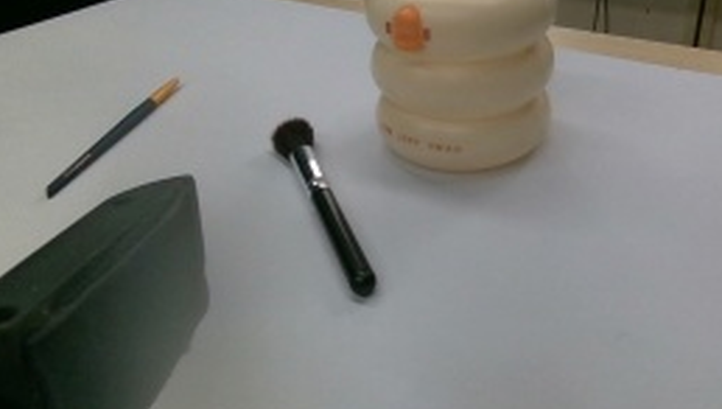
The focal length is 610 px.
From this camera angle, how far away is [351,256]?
27.2cm

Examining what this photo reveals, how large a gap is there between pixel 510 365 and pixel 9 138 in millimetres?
361

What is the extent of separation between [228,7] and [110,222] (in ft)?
1.97

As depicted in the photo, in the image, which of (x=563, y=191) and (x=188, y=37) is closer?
(x=563, y=191)

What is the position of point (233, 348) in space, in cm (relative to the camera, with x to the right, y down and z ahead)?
(-4.8, 5.5, 25.0)

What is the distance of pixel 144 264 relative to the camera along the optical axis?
0.248ft

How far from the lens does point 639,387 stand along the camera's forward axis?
0.681 feet

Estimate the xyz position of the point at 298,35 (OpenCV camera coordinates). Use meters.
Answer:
(-0.055, -0.152, 0.546)

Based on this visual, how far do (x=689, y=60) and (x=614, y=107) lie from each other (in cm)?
15.3

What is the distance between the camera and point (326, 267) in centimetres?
28.3

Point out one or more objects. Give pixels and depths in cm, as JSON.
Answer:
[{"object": "thin pencil-like brush", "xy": [113, 135], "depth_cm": 41.0}, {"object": "cream ringed cup", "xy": [463, 51], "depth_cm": 28.5}, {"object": "black makeup brush", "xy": [323, 205], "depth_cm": 30.6}]

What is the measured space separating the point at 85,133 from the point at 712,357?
1.269 ft

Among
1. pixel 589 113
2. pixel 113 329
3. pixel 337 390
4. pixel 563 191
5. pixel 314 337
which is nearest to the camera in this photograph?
pixel 113 329

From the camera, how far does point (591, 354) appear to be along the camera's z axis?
8.76 inches

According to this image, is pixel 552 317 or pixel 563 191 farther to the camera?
pixel 563 191

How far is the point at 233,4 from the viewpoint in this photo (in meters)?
0.64

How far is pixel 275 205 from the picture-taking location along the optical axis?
0.33 metres

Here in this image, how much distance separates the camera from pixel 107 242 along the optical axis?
73 mm
